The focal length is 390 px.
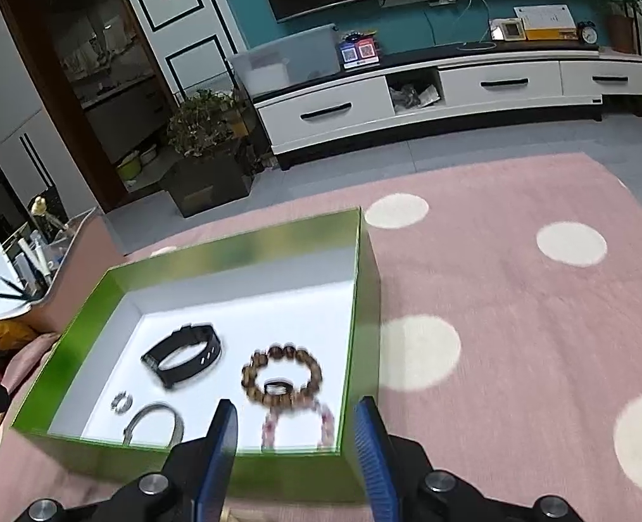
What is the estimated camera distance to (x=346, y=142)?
180.6 centimetres

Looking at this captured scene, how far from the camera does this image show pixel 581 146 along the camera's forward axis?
135.1cm

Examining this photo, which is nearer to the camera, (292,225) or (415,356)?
(415,356)

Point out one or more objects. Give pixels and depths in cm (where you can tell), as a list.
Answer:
- small ring (121, 400)
- green box (283, 475): 16.8 cm
- brown bead bracelet (283, 377)
- black watch (182, 355)
- grey pen holder (38, 272): 43.0 cm
- pink bead bracelet (299, 427)

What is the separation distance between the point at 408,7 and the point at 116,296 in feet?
6.28

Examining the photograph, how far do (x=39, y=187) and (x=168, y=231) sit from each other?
1579 millimetres

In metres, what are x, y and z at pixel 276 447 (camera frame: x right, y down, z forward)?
(-0.029, 0.121, 0.233)

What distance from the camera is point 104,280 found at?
0.36 meters

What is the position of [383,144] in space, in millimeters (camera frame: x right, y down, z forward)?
(303, -561, 1802)

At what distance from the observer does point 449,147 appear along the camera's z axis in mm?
1600

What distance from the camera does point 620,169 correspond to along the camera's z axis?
115.3cm

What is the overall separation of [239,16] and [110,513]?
2142 mm

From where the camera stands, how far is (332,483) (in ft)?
0.56

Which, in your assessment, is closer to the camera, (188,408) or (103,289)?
(188,408)

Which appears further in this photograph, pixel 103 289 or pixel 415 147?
pixel 415 147

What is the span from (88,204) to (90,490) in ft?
9.06

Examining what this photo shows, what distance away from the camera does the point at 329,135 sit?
5.778 feet

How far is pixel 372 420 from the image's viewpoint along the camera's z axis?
0.10 m
